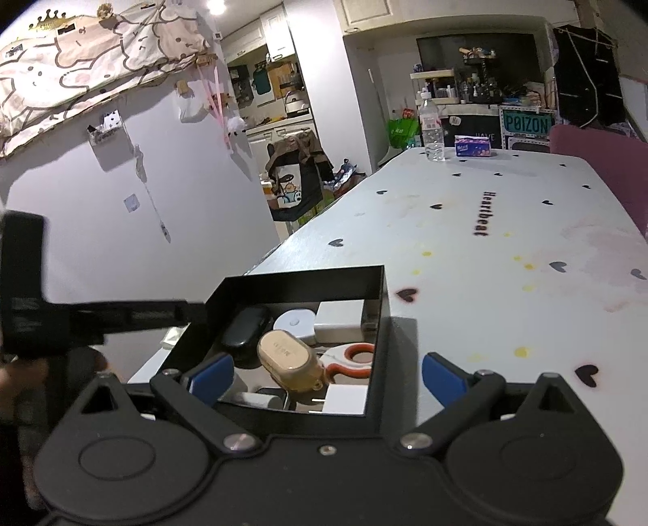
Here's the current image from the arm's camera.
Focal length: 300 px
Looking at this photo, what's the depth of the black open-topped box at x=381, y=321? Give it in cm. 25.0 cm.
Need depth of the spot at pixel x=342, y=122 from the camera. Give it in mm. 2085 mm.
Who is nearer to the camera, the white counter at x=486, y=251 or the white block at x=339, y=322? The white block.
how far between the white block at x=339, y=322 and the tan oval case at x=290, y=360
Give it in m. 0.071 m.
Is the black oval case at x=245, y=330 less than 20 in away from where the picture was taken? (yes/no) Yes.
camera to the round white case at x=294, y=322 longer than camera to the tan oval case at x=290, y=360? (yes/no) Yes.
